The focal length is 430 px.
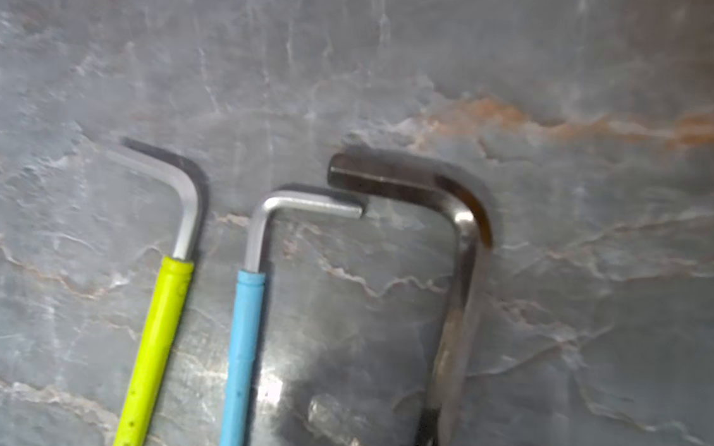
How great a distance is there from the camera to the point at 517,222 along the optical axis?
104 mm

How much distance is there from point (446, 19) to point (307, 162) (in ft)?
0.15

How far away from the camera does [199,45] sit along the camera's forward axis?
0.383 feet

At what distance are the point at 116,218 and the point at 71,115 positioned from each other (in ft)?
0.10

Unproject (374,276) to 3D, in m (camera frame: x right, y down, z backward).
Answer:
(0.004, 0.013, -0.108)

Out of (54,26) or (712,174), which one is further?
(54,26)

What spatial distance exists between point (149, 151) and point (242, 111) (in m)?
0.03

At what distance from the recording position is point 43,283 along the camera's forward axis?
0.404 feet

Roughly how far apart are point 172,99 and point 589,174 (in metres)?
0.11

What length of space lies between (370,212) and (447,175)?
0.02 meters

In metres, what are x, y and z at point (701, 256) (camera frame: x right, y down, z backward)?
(0.075, 0.008, -0.098)

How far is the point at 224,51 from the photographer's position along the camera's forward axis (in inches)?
4.56

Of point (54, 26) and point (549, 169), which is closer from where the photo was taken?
point (549, 169)

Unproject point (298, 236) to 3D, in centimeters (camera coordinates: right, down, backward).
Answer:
(-1.6, 0.4, -11.1)

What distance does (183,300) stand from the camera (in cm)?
11.4

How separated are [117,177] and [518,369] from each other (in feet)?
0.39

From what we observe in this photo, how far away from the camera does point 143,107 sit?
0.12m

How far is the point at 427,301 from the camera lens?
0.11 m

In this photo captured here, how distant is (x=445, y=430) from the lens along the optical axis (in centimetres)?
10.2

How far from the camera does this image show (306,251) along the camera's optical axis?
0.11 meters
